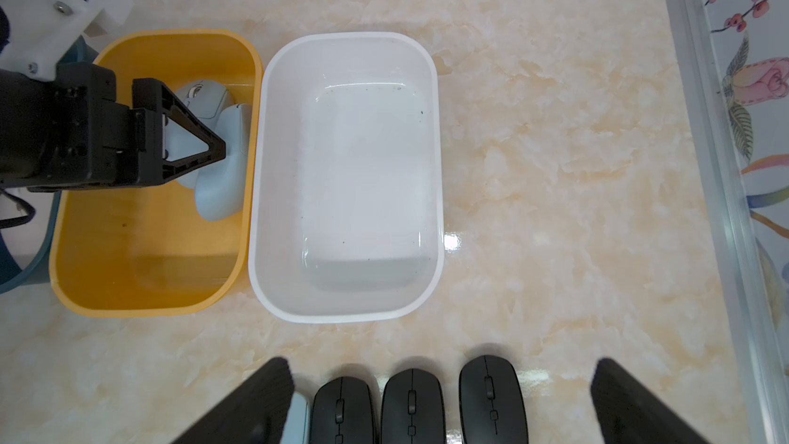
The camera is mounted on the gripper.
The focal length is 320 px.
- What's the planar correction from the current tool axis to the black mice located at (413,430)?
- 26 mm to the left and 196 mm down
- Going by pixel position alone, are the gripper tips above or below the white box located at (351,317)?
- below
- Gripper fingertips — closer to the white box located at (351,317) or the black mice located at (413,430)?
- the white box
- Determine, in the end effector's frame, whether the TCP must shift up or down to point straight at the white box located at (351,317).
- down
